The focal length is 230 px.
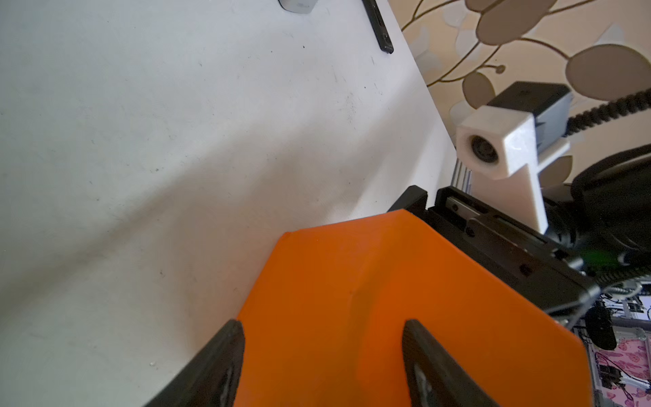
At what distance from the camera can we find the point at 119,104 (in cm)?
15.7

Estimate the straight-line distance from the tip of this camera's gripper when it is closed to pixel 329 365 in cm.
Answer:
1.9

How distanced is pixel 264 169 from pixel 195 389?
0.181m

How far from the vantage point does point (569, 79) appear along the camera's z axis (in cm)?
45.7

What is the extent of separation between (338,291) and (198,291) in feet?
0.371

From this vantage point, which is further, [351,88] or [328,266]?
[351,88]

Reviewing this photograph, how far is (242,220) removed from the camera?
20.1 centimetres

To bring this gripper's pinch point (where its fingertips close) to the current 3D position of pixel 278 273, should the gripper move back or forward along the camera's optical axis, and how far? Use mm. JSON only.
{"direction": "forward", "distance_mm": 88}

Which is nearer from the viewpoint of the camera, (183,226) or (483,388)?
(483,388)

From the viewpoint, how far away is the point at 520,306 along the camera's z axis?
3.38 inches

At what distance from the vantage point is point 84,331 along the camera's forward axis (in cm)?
13.2

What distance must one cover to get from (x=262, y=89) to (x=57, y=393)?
0.818 ft

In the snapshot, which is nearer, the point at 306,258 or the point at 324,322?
the point at 324,322

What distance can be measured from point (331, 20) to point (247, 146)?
0.243m

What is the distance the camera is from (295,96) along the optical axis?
0.862 feet

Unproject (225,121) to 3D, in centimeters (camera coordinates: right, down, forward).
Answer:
(-8.9, -6.9, 20.4)

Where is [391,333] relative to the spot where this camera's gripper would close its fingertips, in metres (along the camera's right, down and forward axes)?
(0.029, 0.003, 0.005)

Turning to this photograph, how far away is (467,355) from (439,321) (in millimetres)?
14

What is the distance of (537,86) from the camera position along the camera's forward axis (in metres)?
0.129

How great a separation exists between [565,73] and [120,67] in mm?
711

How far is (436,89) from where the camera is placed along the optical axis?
0.583 meters

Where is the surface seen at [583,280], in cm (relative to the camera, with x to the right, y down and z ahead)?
(13.5, 3.8, 11.8)

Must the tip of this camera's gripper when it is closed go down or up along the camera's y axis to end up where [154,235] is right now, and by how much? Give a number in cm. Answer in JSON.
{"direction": "up", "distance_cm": 2.9}

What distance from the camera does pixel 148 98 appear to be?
6.65 inches

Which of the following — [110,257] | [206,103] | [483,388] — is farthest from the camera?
[206,103]

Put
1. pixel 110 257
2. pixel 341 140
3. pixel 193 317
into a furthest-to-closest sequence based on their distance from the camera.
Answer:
pixel 341 140, pixel 193 317, pixel 110 257

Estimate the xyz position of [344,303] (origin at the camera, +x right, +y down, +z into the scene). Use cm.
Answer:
(1.1, 4.9, 11.9)
